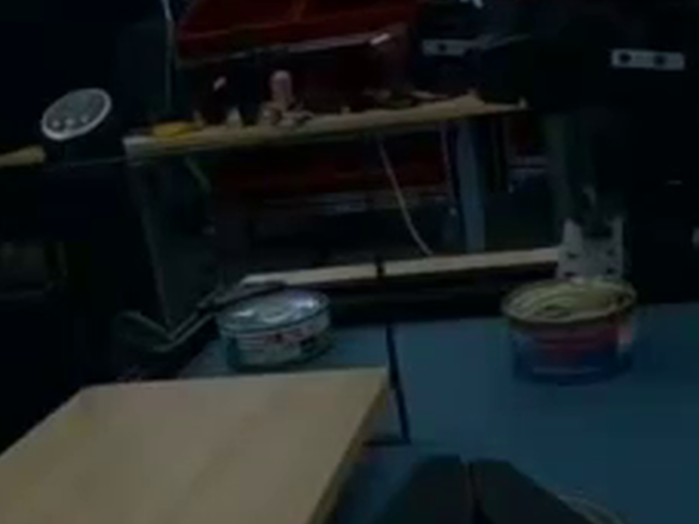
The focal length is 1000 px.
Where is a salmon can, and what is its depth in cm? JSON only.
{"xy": [574, 314], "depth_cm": 61.3}
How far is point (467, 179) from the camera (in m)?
3.30
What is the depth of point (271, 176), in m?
3.72
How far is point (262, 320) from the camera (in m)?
0.72
